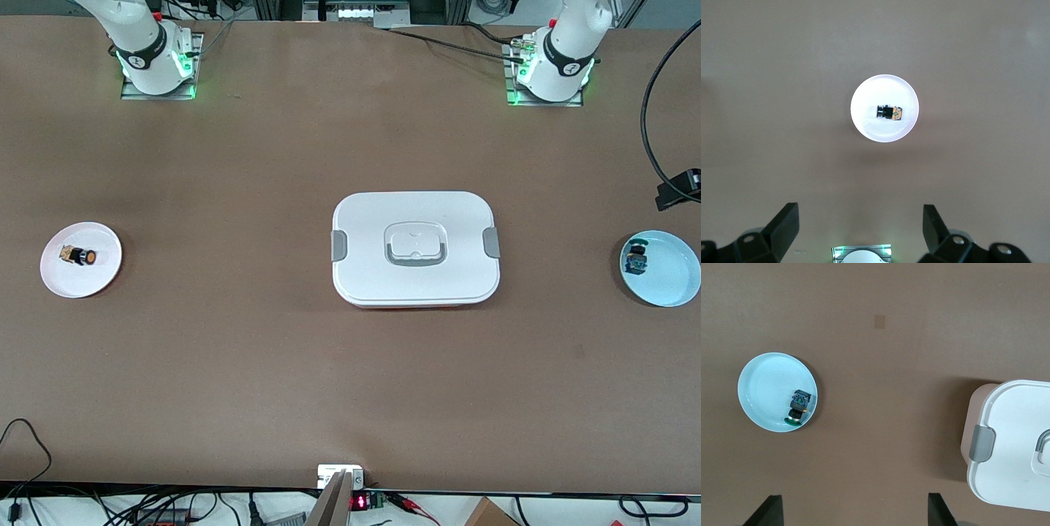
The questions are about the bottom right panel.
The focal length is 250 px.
[INFO] depth at point [1029, 518]: 62 centimetres
[INFO] point [702, 306] z distance from camera: 54 centimetres
[INFO] farther from lens, point [807, 512] or point [764, 290]: Point [807, 512]
